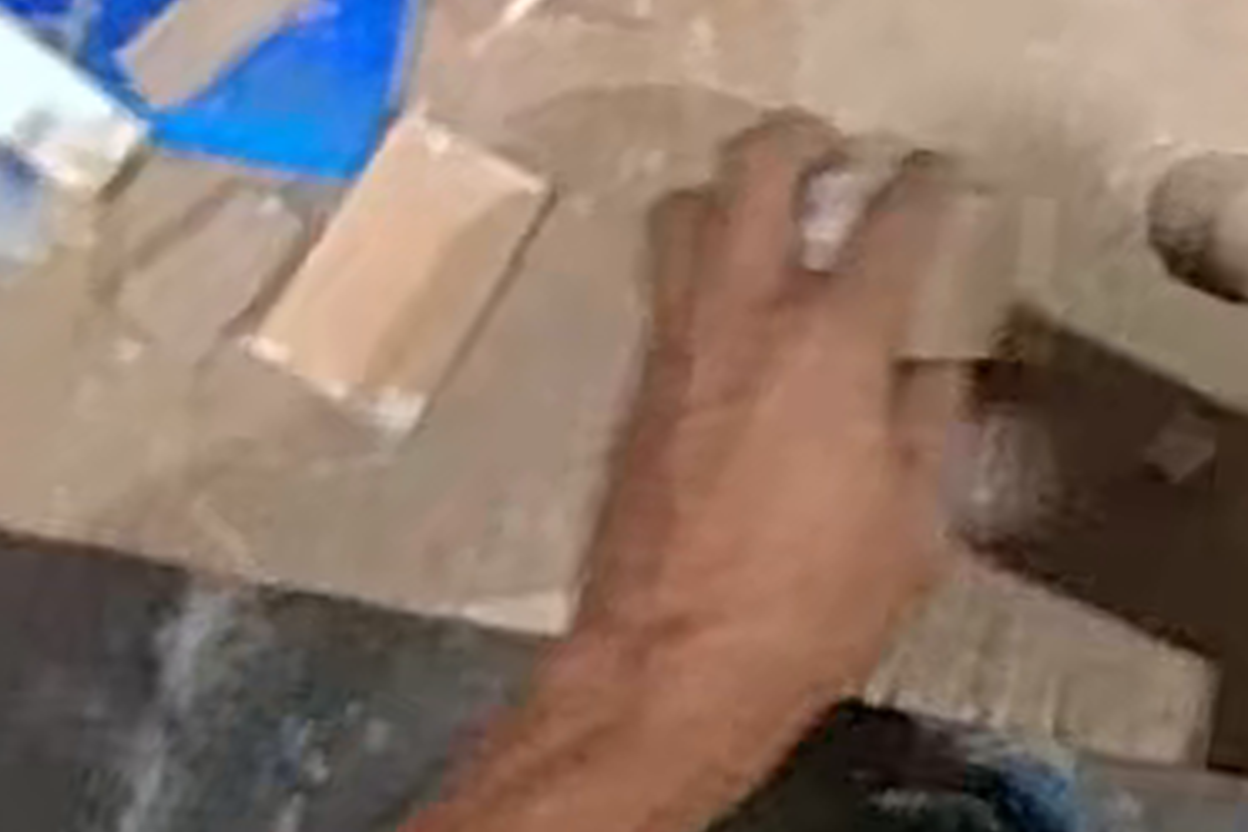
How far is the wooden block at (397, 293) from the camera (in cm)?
63.5
